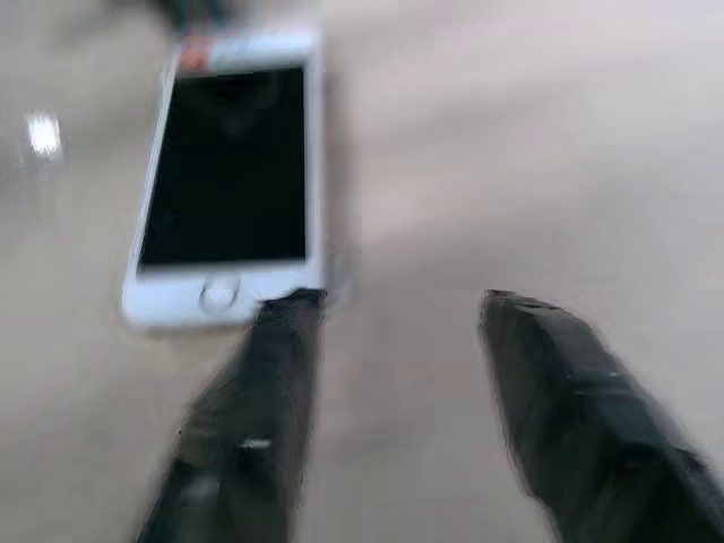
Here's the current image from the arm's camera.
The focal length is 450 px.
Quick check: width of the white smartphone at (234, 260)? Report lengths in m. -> Roughly 0.061 m.
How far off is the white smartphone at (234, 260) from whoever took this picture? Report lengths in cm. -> Roughly 13.6 cm from the viewpoint.
